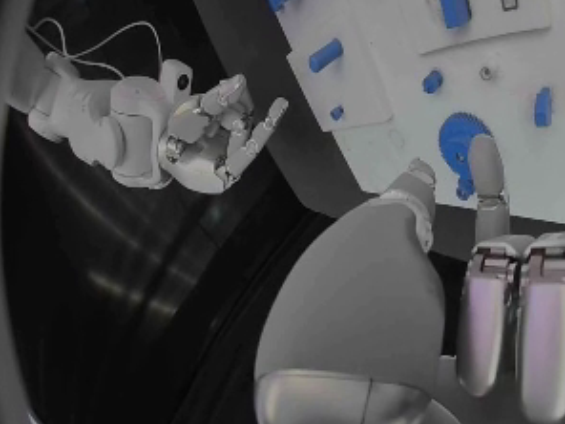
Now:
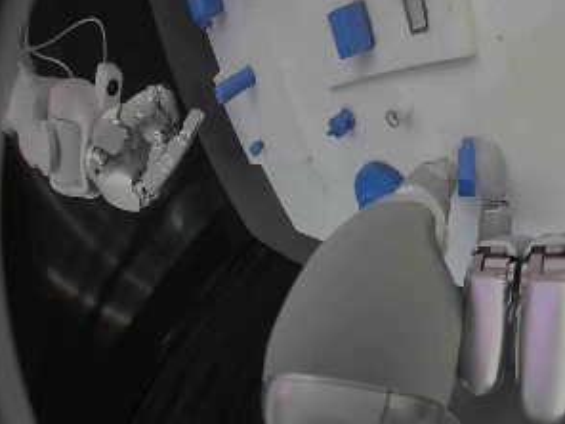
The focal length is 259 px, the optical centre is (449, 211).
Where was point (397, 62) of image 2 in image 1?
[490, 31]
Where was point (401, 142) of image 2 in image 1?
[485, 94]
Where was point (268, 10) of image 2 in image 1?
out of view
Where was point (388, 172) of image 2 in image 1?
[472, 121]
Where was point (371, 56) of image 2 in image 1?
[467, 27]
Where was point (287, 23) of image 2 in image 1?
[379, 1]
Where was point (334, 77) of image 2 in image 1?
[429, 44]
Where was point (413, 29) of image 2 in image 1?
[505, 7]
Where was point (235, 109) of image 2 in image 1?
[318, 81]
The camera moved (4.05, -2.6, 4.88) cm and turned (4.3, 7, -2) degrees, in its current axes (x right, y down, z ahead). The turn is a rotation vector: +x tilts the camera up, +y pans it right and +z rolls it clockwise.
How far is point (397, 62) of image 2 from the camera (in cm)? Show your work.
In image 1: (490, 31)
Lens distortion: too large to triangulate
Estimated depth: about 13.1 cm
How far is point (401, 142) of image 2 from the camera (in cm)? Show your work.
In image 1: (485, 94)
Lens distortion: too large to triangulate
Estimated depth: about 17.3 cm
